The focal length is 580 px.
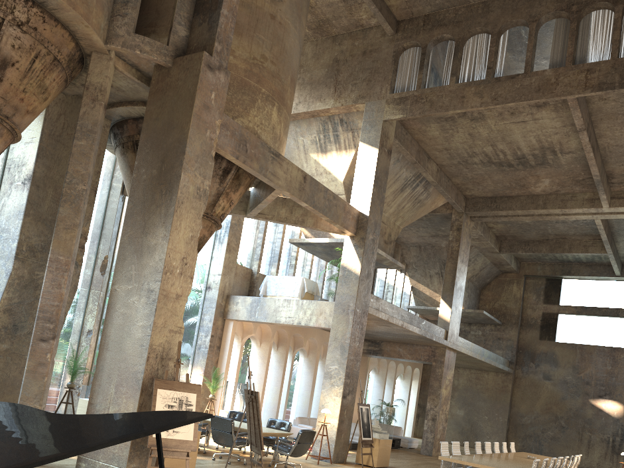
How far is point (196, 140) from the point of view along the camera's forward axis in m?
9.06

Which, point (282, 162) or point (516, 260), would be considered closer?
point (282, 162)

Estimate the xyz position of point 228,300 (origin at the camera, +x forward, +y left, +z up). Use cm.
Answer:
(1718, 248, -197)

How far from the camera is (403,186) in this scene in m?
19.5

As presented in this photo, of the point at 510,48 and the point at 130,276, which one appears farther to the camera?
the point at 510,48

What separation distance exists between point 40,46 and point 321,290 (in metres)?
14.2

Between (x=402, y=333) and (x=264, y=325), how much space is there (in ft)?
14.4

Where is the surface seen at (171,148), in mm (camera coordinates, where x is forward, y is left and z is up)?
(9059, 2122, 1274)

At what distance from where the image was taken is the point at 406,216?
2085cm

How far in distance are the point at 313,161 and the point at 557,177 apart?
7704 mm

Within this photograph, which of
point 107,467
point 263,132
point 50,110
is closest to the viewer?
point 107,467

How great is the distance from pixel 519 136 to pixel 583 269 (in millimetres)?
13583

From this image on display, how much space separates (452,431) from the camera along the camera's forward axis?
2812 centimetres

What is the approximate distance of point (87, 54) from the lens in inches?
379

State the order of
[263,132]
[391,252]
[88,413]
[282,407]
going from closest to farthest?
[88,413], [263,132], [282,407], [391,252]

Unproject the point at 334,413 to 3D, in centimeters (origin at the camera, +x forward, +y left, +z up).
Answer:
(1379, -56, -436)

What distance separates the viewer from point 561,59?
550 inches

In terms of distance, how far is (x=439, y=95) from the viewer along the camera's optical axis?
1498cm

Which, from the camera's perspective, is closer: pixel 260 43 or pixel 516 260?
pixel 260 43

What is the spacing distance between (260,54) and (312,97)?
525cm

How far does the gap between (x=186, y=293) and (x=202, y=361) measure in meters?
8.31

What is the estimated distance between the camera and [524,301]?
94.0ft

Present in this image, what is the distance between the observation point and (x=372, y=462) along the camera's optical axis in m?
13.6
